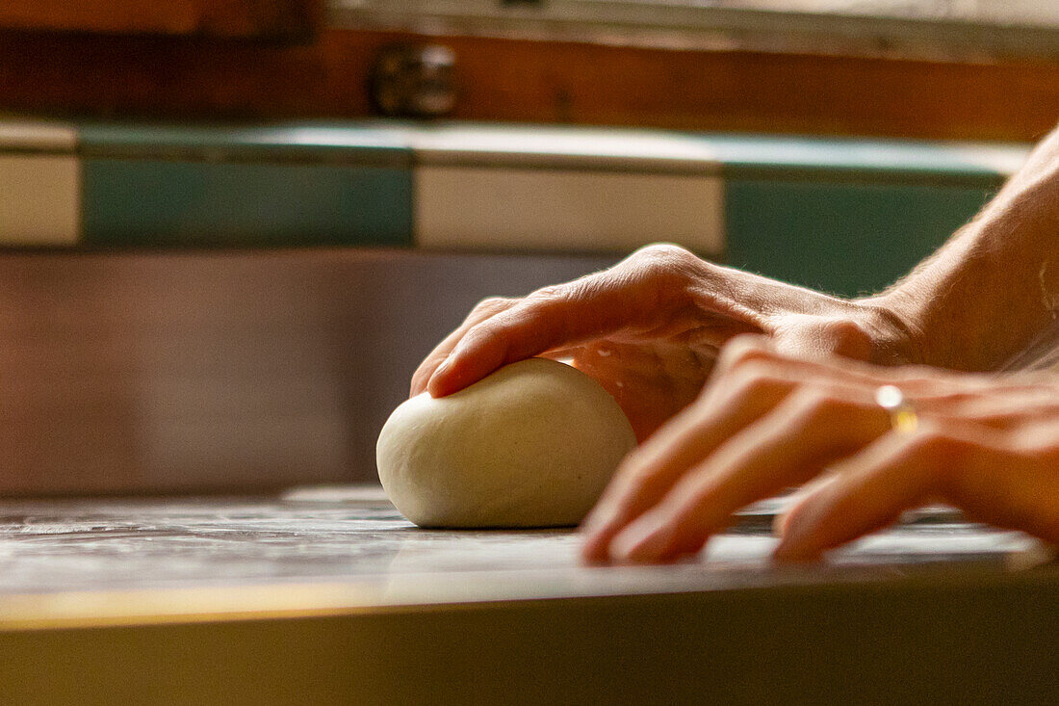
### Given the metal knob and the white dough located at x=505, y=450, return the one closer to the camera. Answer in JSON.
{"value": "white dough"}

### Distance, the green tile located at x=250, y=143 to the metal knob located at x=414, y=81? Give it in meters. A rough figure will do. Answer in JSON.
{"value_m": 0.10}

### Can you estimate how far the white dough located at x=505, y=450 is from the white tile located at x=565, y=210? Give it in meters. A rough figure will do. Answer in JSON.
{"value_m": 0.31}

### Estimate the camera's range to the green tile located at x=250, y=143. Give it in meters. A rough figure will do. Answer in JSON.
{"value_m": 0.78}

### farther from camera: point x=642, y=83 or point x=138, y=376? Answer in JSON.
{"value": "point x=642, y=83"}

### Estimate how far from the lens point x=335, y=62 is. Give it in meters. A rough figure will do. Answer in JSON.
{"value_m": 0.83}

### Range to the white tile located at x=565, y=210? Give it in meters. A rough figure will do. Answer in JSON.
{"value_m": 0.82}

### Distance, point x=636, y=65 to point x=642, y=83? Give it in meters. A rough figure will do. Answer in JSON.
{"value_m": 0.01}

